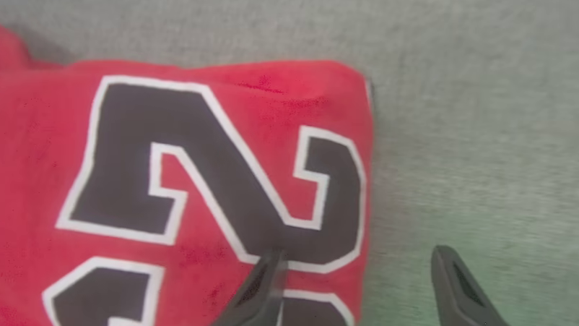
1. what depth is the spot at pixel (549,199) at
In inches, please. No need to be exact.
5
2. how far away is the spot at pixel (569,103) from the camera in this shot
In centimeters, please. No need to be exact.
12
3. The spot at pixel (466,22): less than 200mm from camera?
Yes.
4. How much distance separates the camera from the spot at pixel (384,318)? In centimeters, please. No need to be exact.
12
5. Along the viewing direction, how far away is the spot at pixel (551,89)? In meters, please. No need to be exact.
0.13
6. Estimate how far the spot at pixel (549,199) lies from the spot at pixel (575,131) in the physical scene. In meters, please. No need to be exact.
0.03
